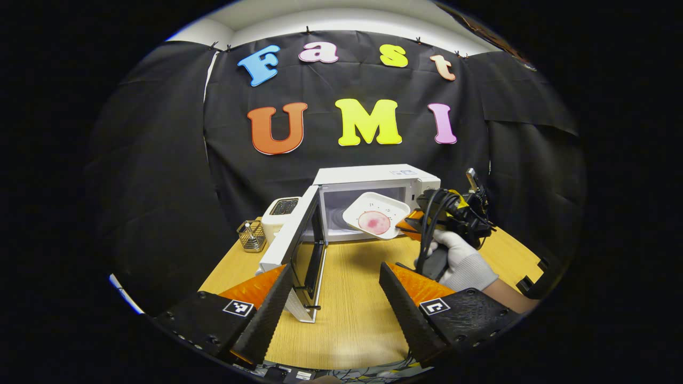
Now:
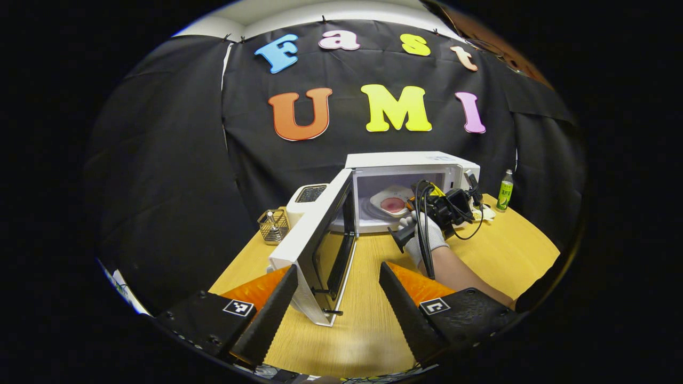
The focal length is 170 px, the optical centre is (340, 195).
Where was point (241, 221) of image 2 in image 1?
[221, 230]
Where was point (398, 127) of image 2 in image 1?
[369, 140]
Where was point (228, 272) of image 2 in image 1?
[211, 278]
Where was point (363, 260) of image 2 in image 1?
[333, 264]
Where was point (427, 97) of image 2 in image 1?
[399, 110]
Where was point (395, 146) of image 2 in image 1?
[365, 160]
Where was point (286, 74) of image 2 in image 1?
[265, 88]
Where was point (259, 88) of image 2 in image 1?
[239, 101]
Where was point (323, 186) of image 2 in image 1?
[296, 199]
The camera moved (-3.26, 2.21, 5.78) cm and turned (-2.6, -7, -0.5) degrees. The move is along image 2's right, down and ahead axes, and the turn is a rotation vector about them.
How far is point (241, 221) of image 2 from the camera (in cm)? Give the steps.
In image 1: (221, 230)
Lens distortion: too large to triangulate
Depth by eye ≈ 83.2 cm
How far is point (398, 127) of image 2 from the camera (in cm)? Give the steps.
In image 1: (369, 140)
Lens distortion: too large to triangulate
Depth by eye ≈ 76.6 cm
